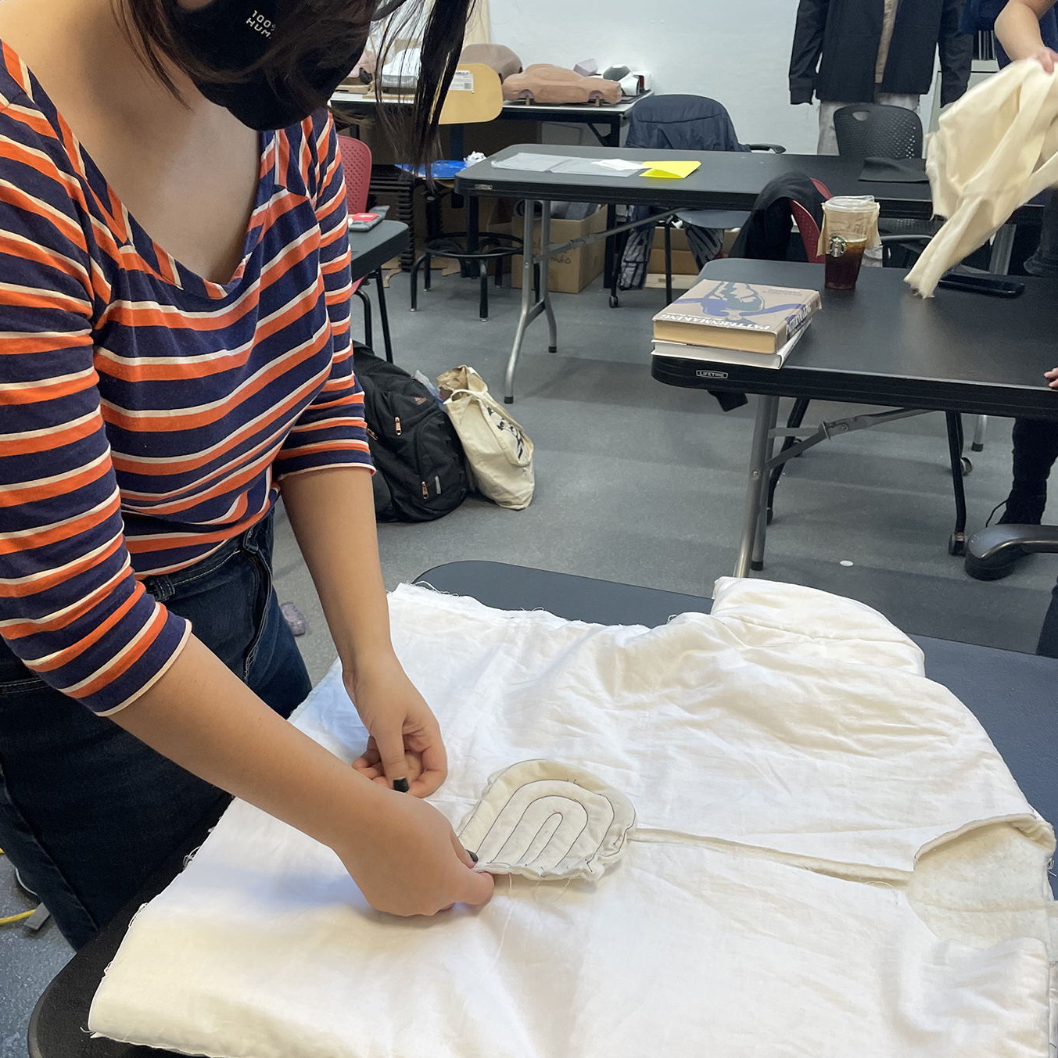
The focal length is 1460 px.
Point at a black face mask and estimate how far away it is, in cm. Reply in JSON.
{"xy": [248, 41], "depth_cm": 101.4}
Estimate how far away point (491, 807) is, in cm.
121.9
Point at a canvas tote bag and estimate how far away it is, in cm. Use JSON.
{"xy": [489, 438], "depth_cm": 292.9}
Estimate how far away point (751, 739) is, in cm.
126.5
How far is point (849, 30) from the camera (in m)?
4.126
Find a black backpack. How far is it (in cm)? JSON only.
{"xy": [409, 444], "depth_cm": 287.2}
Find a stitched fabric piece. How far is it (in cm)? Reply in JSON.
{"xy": [546, 823], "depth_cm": 119.9}
